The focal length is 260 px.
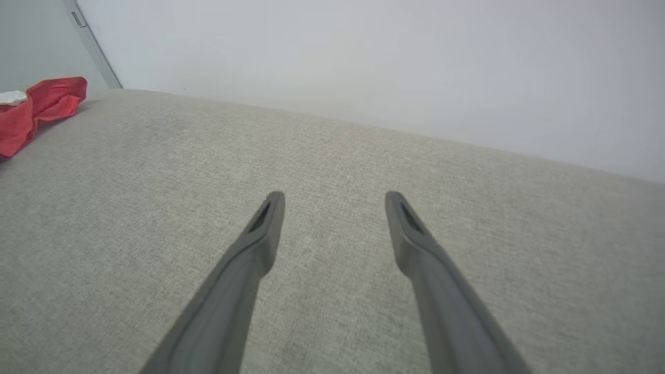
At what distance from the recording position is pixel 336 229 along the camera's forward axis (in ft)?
0.59

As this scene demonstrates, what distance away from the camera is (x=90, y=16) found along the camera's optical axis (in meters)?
0.61

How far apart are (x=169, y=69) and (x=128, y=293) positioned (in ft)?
2.11

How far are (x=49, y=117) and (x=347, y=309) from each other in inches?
18.15

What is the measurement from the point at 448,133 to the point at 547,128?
13.9 centimetres

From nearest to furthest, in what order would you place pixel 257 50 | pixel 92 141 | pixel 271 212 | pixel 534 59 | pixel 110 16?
pixel 271 212
pixel 92 141
pixel 534 59
pixel 257 50
pixel 110 16

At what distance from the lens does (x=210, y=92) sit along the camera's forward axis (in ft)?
1.98

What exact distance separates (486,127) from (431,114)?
0.09m

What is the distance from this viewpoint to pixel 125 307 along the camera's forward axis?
0.463ft

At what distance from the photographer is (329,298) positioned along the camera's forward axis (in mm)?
143

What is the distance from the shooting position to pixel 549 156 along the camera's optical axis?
0.39 m

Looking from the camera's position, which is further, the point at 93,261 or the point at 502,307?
the point at 93,261

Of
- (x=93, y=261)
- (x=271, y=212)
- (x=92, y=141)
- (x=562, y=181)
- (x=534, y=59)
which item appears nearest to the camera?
(x=271, y=212)

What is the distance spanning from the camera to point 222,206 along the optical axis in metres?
0.20

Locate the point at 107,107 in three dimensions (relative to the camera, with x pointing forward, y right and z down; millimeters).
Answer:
(382, -348, -119)

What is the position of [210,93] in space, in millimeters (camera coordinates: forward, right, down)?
(606, -290, -218)

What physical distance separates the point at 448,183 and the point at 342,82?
0.31 metres

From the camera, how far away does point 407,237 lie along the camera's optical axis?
0.08 meters

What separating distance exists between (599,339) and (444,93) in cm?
35.9

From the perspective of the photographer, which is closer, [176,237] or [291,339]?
[291,339]

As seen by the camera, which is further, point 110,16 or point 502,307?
point 110,16

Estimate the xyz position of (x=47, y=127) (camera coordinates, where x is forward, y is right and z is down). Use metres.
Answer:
(0.331, -0.394, -0.079)

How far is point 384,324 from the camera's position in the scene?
132 millimetres
